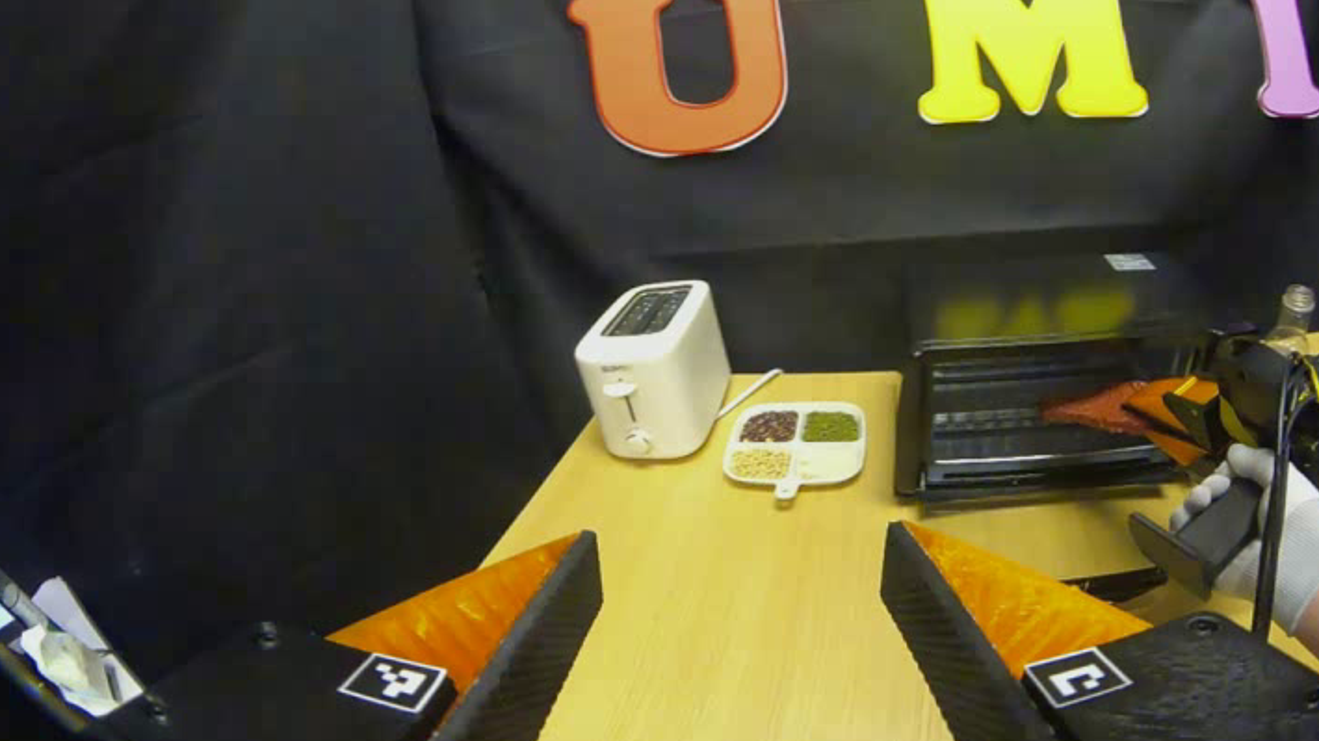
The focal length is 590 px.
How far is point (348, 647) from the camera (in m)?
0.066
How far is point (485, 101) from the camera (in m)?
0.722
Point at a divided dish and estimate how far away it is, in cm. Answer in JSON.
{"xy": [794, 444], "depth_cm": 61.5}
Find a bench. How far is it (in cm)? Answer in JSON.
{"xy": [716, 650], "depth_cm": 38.3}
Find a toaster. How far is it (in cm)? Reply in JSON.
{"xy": [651, 366], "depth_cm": 58.2}
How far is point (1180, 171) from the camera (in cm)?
66.8
